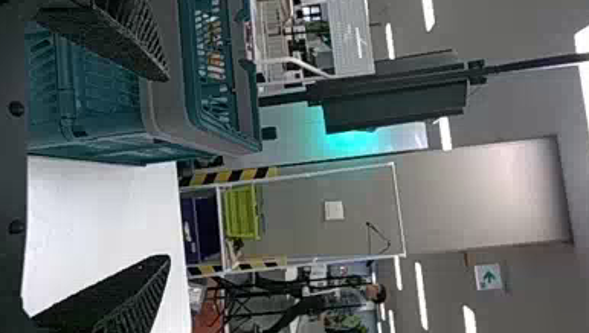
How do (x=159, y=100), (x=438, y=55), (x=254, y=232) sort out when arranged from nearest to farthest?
(x=159, y=100), (x=438, y=55), (x=254, y=232)

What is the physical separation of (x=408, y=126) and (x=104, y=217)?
86.14 inches

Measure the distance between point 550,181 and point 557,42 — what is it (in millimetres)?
913

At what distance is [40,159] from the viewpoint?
0.44 m

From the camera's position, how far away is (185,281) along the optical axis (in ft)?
2.61

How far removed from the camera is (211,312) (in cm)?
293.2

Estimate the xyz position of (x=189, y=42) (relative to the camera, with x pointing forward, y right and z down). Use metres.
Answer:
(0.336, -0.105, -0.126)

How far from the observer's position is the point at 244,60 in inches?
24.96

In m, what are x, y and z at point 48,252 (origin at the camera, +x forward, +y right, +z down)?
(0.431, -0.317, 0.111)

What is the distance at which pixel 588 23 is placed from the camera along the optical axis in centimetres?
185.6

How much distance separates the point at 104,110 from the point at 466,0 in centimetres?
382.1

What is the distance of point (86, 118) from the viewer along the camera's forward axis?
1.144 ft

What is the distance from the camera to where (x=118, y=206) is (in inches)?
22.88

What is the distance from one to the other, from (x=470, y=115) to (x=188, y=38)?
3605mm

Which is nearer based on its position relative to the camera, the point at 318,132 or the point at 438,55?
the point at 438,55

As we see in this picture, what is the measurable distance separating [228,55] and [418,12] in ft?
15.93

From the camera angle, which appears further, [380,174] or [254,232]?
[380,174]

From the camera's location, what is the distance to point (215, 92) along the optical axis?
2.093 ft

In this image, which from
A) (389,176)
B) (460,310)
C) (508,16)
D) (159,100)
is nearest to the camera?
(159,100)

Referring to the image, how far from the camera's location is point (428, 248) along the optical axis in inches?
88.15

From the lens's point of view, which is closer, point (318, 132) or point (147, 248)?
point (147, 248)

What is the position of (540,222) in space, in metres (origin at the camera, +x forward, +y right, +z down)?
(2.147, 1.647, 0.372)

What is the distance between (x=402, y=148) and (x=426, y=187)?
0.32 meters
